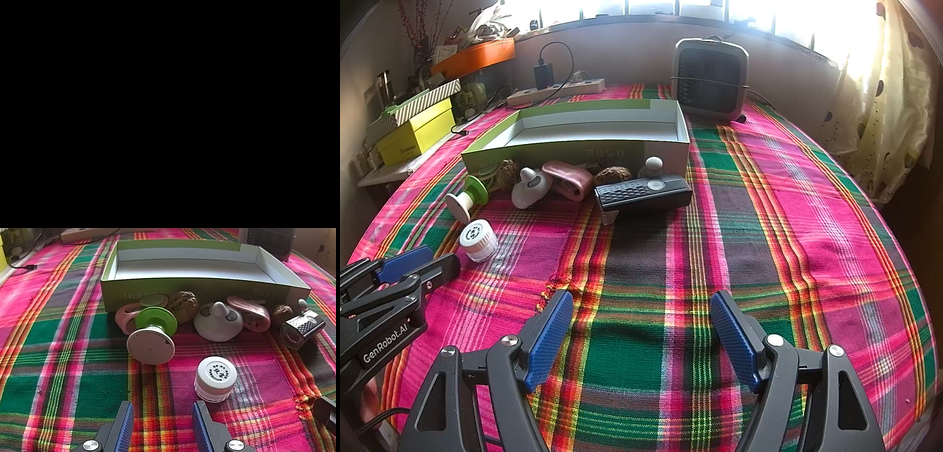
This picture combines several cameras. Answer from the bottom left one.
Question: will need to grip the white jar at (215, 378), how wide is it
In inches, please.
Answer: 1 in

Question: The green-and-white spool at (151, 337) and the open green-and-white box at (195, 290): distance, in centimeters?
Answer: 8 cm

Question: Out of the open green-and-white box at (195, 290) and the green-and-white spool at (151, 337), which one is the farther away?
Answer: the open green-and-white box

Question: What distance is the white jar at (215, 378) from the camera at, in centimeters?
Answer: 12 cm

